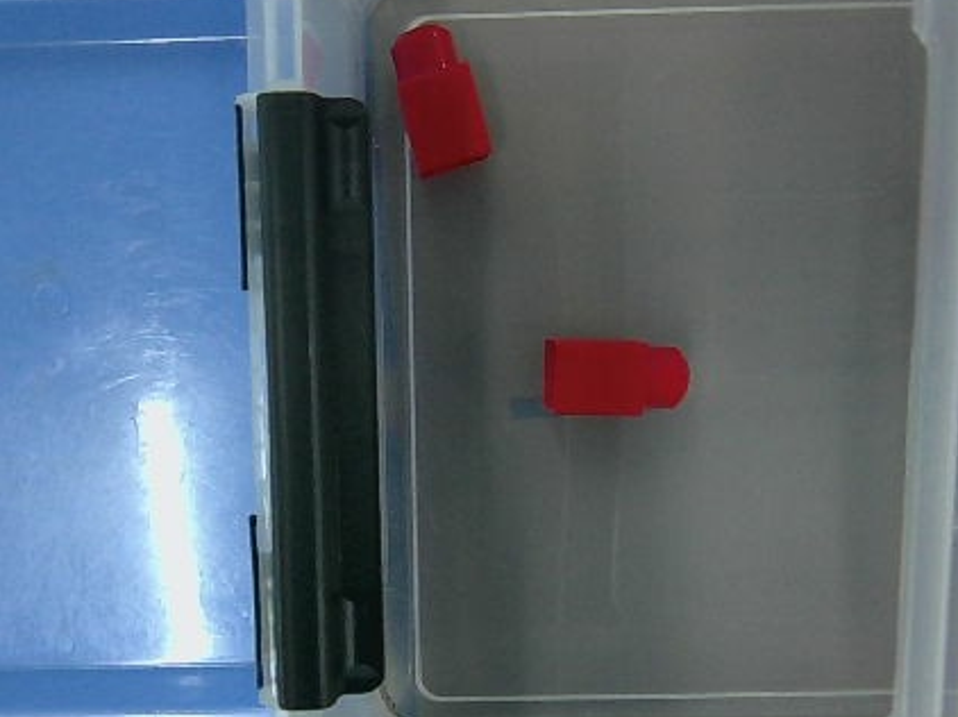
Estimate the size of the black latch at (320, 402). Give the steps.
Real size ~ 17.7 cm
Edge pixels: (312, 97), (329, 705)
Size in the image = sqrt((329 - 312)**2 + (705 - 97)**2) = 608 px
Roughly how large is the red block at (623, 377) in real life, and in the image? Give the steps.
Real size ~ 6.2 cm
Edge pixels: (546, 375), (689, 380)
Size in the image = sqrt((689 - 546)**2 + (380 - 375)**2) = 143 px
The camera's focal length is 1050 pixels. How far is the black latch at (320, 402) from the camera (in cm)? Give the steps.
Distance from the camera = focal length * real size / size in the image = 1050 * 17.7 / 608 = 30.6 cm
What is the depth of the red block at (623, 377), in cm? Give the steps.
Distance from the camera = focal length * real size / size in the image = 1050 * 6.2 / 143 = 45.5 cm
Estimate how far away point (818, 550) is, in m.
0.478
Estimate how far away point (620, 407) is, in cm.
44.0
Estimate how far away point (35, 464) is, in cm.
48.2
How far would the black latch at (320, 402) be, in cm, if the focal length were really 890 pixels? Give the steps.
Distance from the camera = focal length * real size / size in the image = 890 * 17.7 / 608 = 25.9 cm
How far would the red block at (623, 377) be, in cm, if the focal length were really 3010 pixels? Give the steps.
Distance from the camera = focal length * real size / size in the image = 3010 * 6.2 / 143 = 130.5 cm
